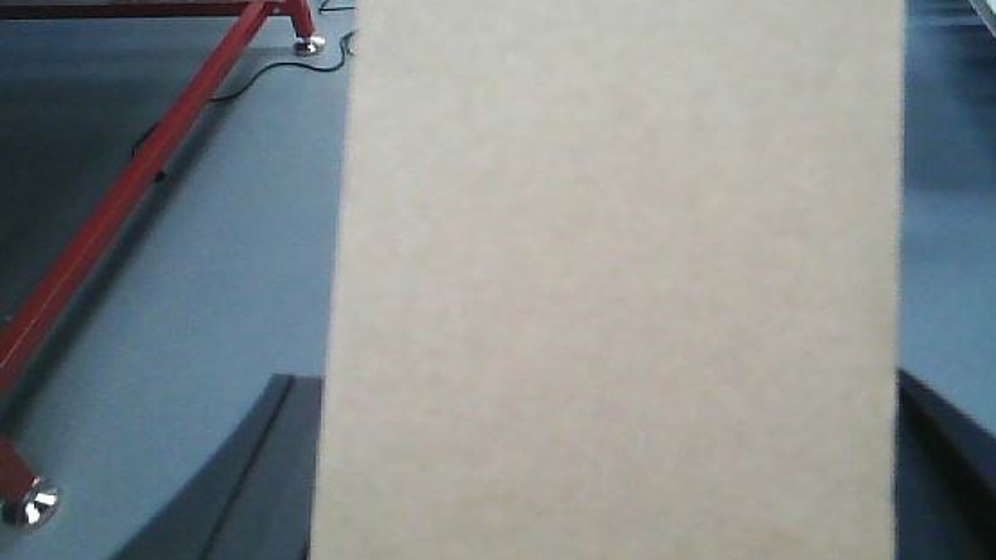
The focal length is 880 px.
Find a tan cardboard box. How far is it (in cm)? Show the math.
Location: (611, 218)
Edge pixels: (342, 212), (900, 223)
Size in pixels = √((900 − 342)² + (223 − 212)²) = 558 px
Physical size ≈ 4.8 cm
Distance = focal length × physical size / size in pixels = 880 × 4.8 / 558 = 7.6 cm
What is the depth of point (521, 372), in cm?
7.5
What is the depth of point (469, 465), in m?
0.075
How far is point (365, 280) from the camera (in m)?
0.076
